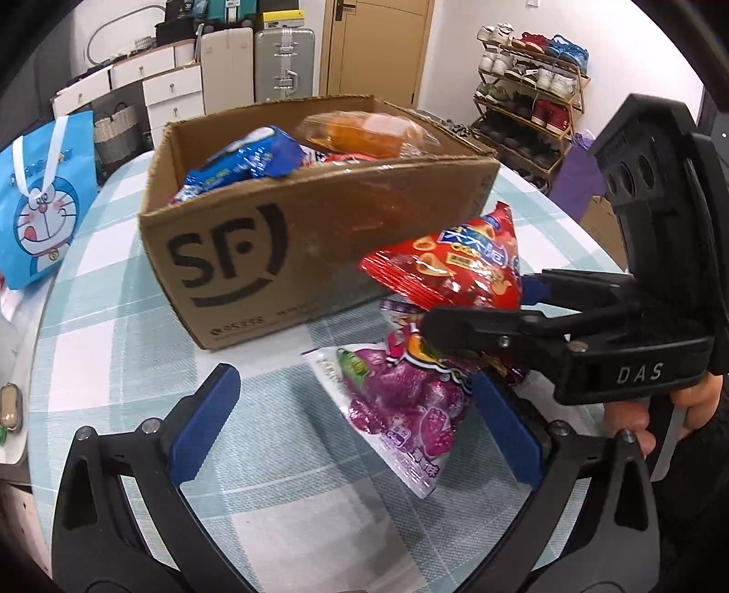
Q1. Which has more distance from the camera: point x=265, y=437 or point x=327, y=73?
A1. point x=327, y=73

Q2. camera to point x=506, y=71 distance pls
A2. 1.177 m

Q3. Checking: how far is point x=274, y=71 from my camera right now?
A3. 1.295 m

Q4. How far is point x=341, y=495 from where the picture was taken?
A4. 0.126 m

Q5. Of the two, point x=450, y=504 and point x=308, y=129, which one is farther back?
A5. point x=308, y=129

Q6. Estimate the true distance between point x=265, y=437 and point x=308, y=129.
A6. 0.255 m

